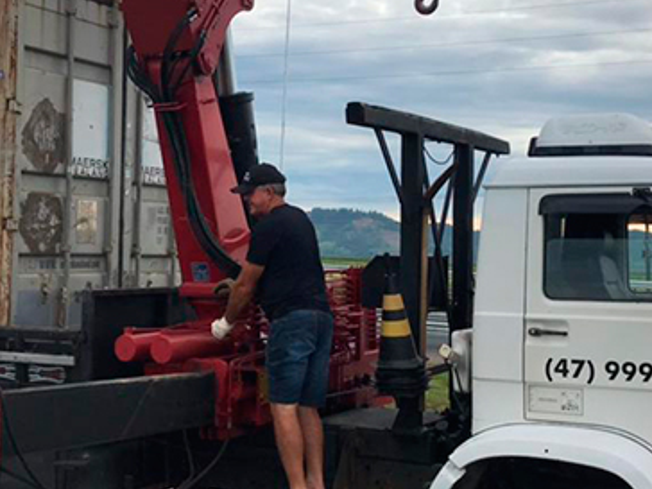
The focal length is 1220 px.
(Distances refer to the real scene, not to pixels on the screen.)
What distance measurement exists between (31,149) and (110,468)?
1.96m

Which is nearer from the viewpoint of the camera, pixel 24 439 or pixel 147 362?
pixel 24 439

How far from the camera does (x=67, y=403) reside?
17.8 feet

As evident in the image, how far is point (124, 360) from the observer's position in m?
6.30

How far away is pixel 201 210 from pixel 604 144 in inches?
87.6

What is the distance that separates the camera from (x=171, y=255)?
8.66 meters

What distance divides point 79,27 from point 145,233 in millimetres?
1548

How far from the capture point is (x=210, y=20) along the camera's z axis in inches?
258

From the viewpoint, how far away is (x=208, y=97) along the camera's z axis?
6.71 m

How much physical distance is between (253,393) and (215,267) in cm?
76

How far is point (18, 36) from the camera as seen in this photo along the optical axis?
6.96 m

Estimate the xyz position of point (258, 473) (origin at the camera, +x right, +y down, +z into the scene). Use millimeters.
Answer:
(-370, 1250, 6675)

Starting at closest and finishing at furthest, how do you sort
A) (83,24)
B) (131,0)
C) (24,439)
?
(24,439) → (131,0) → (83,24)

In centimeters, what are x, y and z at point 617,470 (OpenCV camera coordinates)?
(120, 94, 524)

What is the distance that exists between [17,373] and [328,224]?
2650mm

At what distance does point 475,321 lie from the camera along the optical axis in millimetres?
5676

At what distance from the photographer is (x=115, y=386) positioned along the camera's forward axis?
5.70 m

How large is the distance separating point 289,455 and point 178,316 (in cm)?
140

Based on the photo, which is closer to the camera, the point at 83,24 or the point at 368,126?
the point at 368,126

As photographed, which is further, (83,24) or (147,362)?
(83,24)

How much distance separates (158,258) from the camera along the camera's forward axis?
850 centimetres

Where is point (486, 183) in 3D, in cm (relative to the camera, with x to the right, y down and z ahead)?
(74, -28, 574)

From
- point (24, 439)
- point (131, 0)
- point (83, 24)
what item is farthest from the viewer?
point (83, 24)
